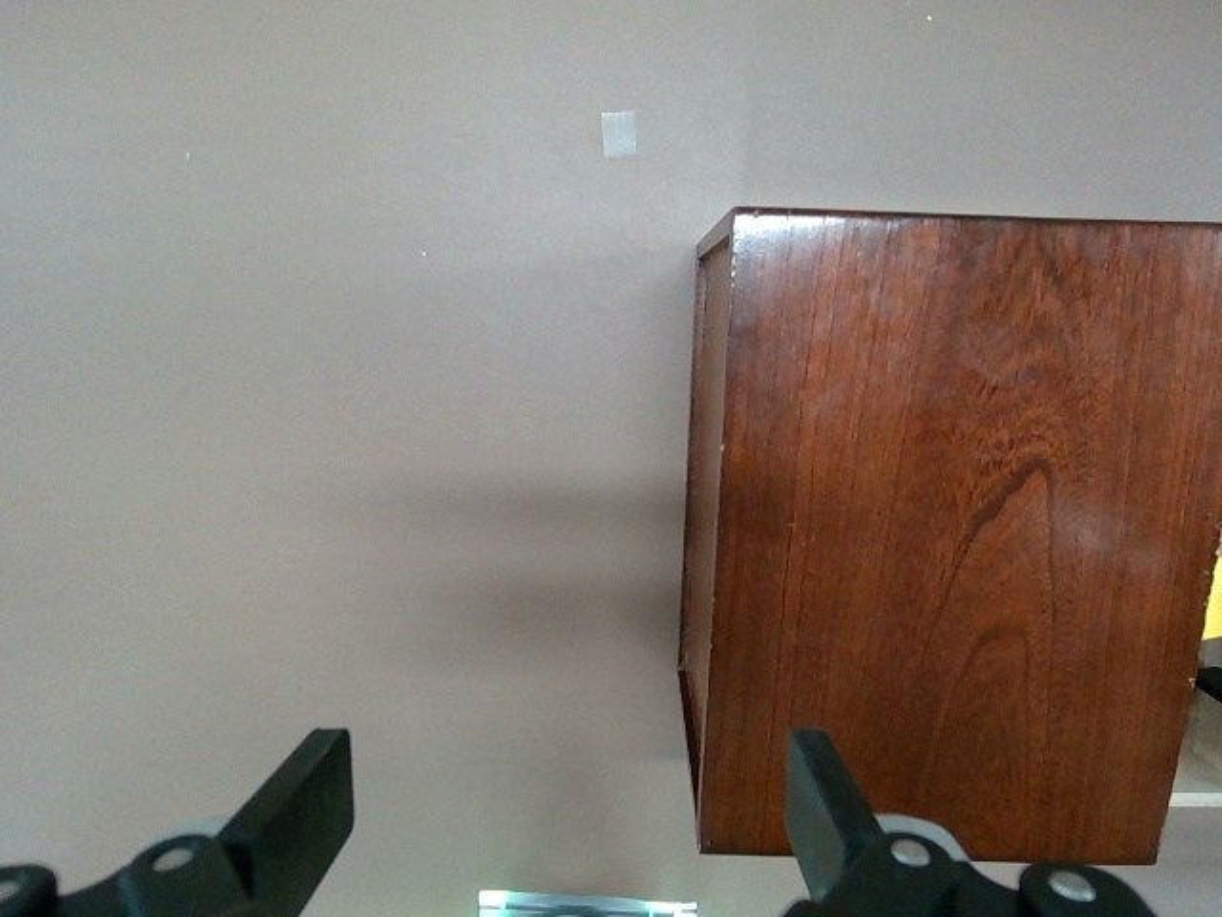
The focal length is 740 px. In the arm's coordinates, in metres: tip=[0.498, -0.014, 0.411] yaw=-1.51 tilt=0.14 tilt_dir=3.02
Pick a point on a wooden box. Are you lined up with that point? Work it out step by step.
Wooden box: pixel (957, 482)
Spot straight below the gripper: (617, 424)
Gap right in the picture ≈ 0.173 m
Gap up in the picture ≈ 0.006 m (measured in the arm's xy plane; from this camera angle, the point appears below the landing spot)
Picture right, in the arm's axes = (cos(yaw), sin(yaw)) = (cos(-1.51), sin(-1.51)) = (0.061, -0.998)
Picture up, in the arm's axes = (-sin(yaw), cos(yaw)) = (0.998, 0.061)
Move = gap right × picture right + gap up × picture up = 0.173 × (0.061, -0.998) + 0.006 × (0.998, 0.061) = (0.017, -0.172) m
Goal = tip + move = (0.498, -0.014) + (0.017, -0.172) = (0.515, -0.186) m
Distance to move = √(0.017² + (-0.172)²) = 0.173 m
Lined up (within 0.02 m)? 0.173 ≥ 0.02, so no
